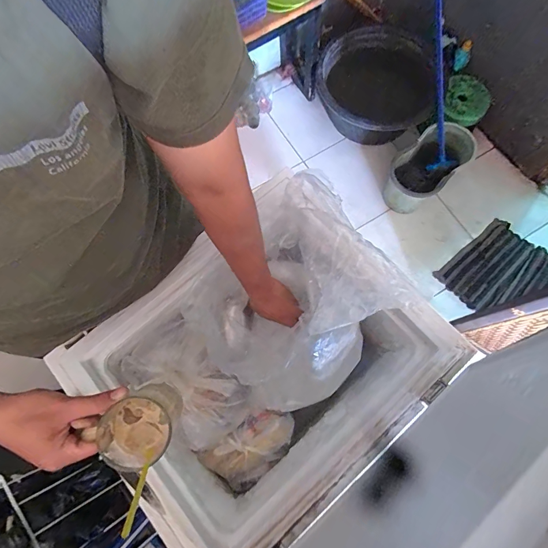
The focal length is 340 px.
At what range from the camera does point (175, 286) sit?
60.8 centimetres

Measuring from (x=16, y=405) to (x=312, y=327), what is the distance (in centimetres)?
35.6

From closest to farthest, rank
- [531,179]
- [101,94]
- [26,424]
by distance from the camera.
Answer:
[101,94] → [26,424] → [531,179]

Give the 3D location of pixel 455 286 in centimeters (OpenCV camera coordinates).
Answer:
(71.9, 4.9, 136.5)

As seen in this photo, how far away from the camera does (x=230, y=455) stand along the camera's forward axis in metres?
0.610

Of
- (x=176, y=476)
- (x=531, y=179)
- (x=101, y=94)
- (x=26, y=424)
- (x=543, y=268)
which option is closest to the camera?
(x=101, y=94)

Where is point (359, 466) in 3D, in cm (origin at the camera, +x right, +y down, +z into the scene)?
(12.8, 29.1, 52.0)

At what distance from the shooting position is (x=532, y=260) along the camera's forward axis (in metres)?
1.367

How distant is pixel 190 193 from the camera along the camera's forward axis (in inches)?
15.96

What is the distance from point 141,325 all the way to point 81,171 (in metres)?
0.396

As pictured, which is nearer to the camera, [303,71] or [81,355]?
[81,355]

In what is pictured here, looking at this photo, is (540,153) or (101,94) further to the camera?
(540,153)

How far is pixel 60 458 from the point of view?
1.157ft

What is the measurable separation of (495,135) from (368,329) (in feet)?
4.428

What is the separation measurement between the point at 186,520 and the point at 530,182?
5.581ft

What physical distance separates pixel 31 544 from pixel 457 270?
1.468 meters

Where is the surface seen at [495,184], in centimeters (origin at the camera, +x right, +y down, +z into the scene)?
(94.4, -38.0, 146.9)

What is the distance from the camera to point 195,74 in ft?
0.821

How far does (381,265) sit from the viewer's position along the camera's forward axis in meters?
0.523

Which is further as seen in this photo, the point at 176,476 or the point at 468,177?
the point at 468,177

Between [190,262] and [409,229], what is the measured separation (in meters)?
1.159

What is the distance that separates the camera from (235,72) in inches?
11.81

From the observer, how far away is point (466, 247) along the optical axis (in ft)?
4.680
